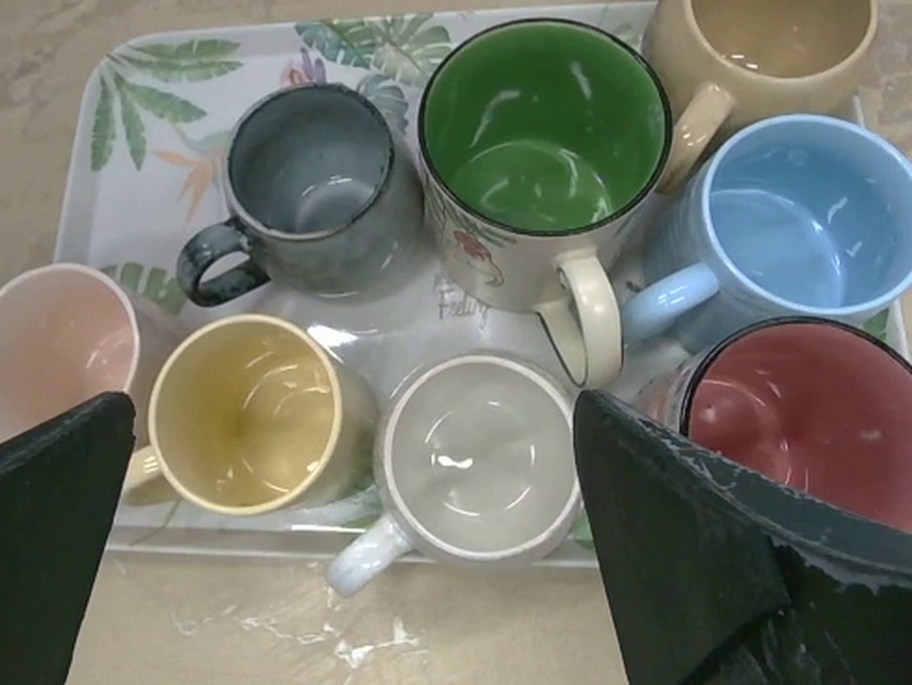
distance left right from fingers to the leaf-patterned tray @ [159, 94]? Left by 13.7 centimeters
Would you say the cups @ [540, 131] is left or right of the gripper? Right
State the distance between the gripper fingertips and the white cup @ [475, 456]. 22.6 centimeters
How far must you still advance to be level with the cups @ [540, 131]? 23.0 centimeters
